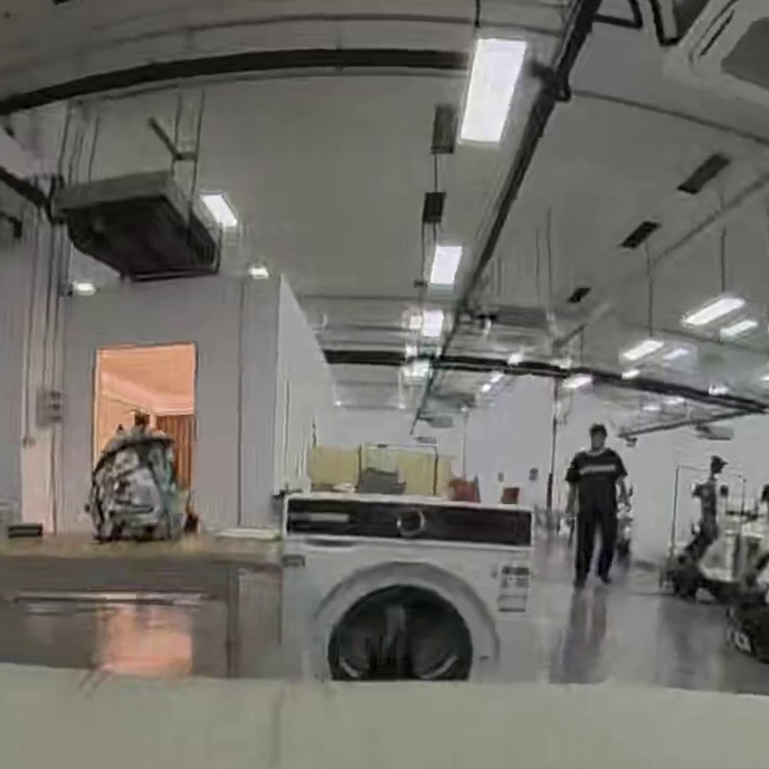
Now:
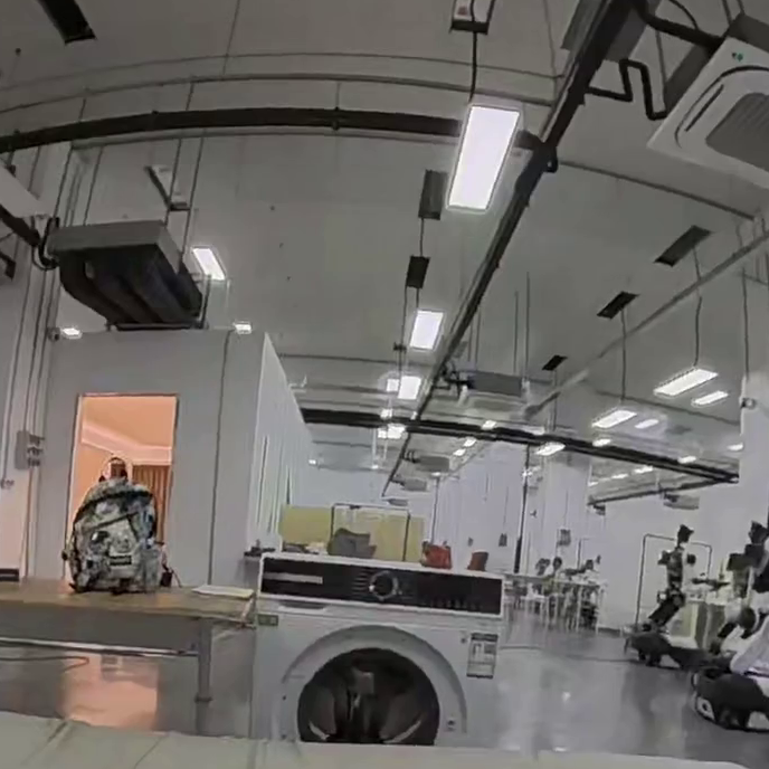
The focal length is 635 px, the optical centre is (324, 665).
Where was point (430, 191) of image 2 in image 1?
[442, 126]
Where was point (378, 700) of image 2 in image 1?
[411, 635]
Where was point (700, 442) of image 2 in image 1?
[730, 372]
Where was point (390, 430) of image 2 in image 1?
[415, 368]
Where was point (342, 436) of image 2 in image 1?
[367, 375]
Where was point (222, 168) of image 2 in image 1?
[226, 114]
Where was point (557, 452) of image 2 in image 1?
[585, 384]
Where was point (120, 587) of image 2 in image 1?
[144, 535]
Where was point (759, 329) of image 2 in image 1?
out of view
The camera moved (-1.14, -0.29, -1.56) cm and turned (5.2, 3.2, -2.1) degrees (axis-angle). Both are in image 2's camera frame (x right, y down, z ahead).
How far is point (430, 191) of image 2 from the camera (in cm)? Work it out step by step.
In image 1: (442, 126)
Lens distortion: too large to triangulate
Depth ≈ 599.5 cm
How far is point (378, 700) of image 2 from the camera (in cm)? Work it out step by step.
In image 1: (411, 635)
Lens distortion: small
With the camera's turn undone = (411, 635) rotated by (-5.2, -3.2, 2.1) degrees = (375, 695)
Disparity in y = 695 - 700 = -5 px, too small to triangulate
Depth ≈ 163.8 cm
